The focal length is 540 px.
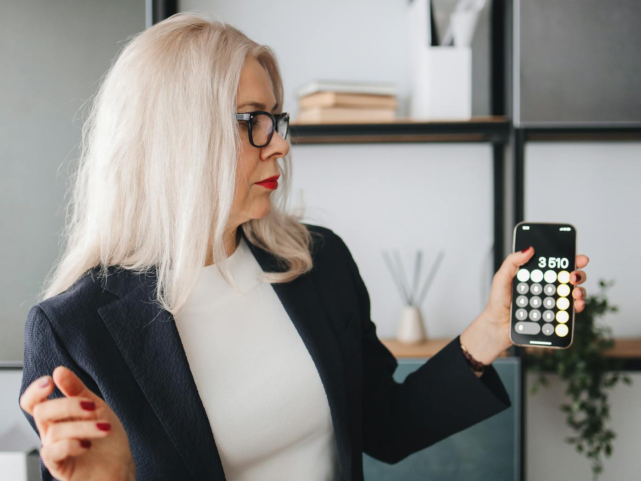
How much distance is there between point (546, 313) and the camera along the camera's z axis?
88 cm

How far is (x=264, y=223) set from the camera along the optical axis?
100 cm

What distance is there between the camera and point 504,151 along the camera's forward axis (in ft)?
5.20

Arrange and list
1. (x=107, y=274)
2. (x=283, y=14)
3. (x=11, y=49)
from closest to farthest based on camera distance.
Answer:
(x=107, y=274) → (x=11, y=49) → (x=283, y=14)

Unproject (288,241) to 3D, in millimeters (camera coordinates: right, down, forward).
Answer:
(-59, 1, 988)

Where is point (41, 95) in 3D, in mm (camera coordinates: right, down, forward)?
(-682, -355, 1300)

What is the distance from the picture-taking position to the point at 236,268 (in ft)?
3.03

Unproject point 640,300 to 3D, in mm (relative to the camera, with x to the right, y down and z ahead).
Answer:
(982, 186, 1726)

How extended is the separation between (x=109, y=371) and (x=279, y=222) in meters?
0.42

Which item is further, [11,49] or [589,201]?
[589,201]

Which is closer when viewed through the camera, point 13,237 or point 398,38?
point 13,237

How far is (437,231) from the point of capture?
1.71m

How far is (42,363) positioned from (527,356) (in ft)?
3.73

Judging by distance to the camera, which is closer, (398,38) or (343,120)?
(343,120)

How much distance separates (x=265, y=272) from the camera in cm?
92

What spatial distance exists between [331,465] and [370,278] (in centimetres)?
86

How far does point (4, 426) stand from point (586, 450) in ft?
5.92

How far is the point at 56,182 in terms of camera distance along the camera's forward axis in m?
1.32

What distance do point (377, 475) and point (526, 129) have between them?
944 millimetres

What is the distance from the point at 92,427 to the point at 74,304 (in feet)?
1.05

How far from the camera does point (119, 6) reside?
4.27 ft

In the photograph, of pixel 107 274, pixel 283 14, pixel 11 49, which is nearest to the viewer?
pixel 107 274

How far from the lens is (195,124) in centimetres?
83
